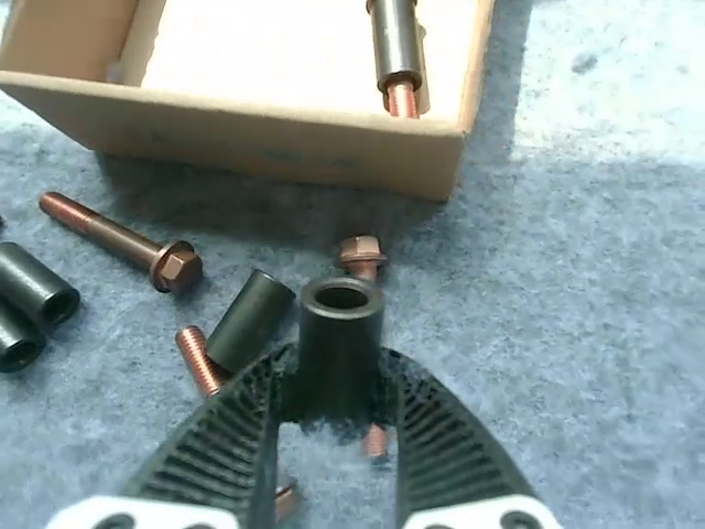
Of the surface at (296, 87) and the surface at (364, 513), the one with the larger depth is the surface at (296, 87).
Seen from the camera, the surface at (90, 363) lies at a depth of 19.0 centimetres.
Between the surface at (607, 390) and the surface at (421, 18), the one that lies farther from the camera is the surface at (421, 18).
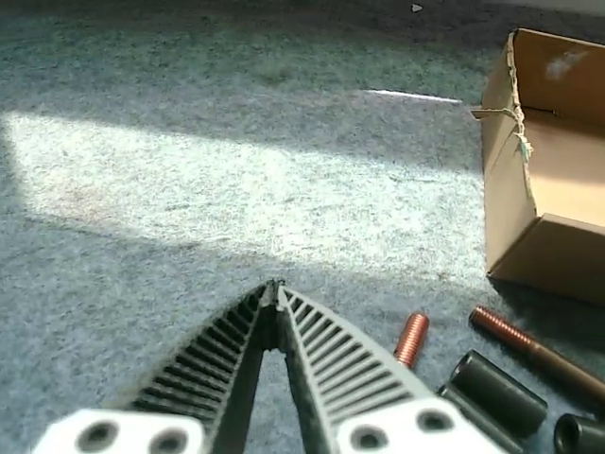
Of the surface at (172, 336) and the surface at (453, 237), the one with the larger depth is the surface at (453, 237).
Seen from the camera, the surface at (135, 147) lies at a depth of 25.7 centimetres.
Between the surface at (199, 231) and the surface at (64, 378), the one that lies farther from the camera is the surface at (199, 231).
